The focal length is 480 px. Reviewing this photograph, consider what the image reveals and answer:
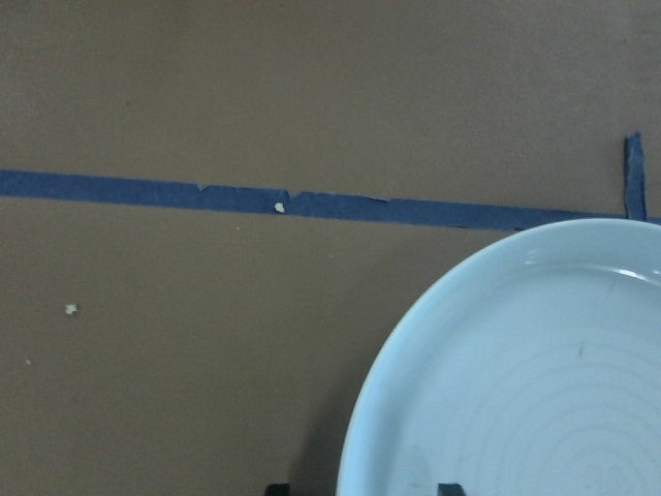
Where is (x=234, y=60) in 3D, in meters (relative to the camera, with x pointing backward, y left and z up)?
(-0.184, 0.037, 0.073)

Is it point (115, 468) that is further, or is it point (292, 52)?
point (292, 52)

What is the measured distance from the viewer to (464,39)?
0.195m

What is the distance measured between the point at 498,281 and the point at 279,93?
10.6 centimetres

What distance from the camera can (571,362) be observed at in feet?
0.552

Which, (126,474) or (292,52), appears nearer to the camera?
(126,474)

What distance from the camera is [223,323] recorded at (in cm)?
16.4

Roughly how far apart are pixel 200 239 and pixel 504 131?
123 millimetres

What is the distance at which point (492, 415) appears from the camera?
0.162 metres

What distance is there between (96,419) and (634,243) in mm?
189

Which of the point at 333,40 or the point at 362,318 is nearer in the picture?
the point at 362,318

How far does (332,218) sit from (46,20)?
131 mm

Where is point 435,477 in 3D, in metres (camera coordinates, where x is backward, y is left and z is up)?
(-0.156, -0.034, -0.074)

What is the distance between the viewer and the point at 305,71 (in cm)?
18.6

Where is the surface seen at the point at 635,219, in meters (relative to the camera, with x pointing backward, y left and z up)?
(-0.186, -0.118, 0.012)

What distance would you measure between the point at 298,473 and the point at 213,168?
0.357ft

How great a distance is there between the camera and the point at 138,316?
16.2 cm

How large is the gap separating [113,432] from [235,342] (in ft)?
0.155

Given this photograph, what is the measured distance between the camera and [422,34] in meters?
0.194

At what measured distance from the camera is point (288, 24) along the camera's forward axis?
0.189 meters

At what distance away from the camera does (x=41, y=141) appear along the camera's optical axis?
171 millimetres
